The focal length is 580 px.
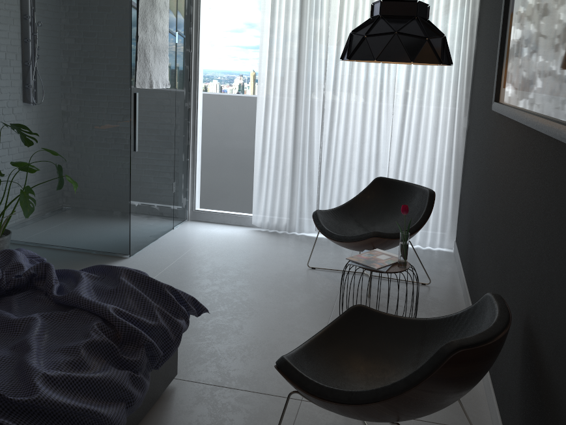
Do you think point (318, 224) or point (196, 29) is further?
point (196, 29)

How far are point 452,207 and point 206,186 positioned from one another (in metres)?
2.30

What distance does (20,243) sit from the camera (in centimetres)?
470

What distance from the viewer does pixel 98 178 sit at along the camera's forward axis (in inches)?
174

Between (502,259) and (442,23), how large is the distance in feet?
8.71

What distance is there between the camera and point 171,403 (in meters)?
2.67

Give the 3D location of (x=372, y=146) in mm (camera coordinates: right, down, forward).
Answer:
(785, -582, 5027)

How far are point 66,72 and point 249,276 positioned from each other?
2.05m

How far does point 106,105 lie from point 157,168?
29.7 inches

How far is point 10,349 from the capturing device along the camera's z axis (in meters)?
1.97

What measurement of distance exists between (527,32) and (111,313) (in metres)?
2.08

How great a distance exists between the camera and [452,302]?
3960 mm

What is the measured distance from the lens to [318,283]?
4.18 metres

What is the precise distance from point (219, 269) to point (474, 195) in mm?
1919

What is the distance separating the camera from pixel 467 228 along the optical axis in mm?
4221

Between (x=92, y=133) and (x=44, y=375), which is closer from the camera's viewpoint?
(x=44, y=375)

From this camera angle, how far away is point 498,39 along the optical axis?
3405 mm

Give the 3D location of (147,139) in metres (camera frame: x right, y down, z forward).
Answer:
(-1.08, -0.58, 4.57)

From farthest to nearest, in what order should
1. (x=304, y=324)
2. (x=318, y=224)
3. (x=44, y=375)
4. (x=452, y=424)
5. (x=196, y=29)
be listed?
1. (x=196, y=29)
2. (x=318, y=224)
3. (x=304, y=324)
4. (x=452, y=424)
5. (x=44, y=375)

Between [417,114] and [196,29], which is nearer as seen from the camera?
[417,114]

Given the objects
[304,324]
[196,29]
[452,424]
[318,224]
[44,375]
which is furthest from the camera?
[196,29]

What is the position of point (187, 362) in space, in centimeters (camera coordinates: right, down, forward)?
(-49, 76, 303)

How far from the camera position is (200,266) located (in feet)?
14.5
